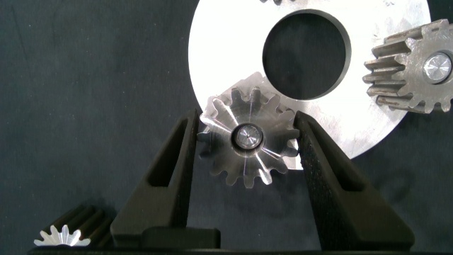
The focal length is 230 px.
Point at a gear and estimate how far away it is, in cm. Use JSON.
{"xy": [411, 77], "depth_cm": 10.7}
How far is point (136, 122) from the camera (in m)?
0.153
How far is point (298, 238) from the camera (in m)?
0.165
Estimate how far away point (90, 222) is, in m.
0.152
